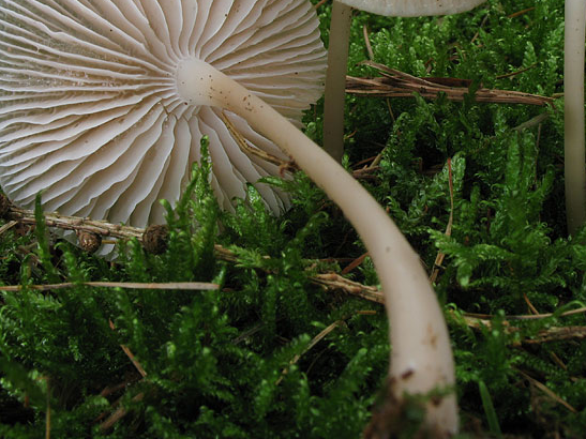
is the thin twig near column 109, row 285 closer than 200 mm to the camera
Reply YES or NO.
YES
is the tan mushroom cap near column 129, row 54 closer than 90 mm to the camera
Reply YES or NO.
NO
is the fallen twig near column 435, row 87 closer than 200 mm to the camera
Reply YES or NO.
YES
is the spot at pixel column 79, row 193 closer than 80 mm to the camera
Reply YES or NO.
NO
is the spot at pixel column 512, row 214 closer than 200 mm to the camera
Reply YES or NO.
YES
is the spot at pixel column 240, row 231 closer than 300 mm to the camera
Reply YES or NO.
YES
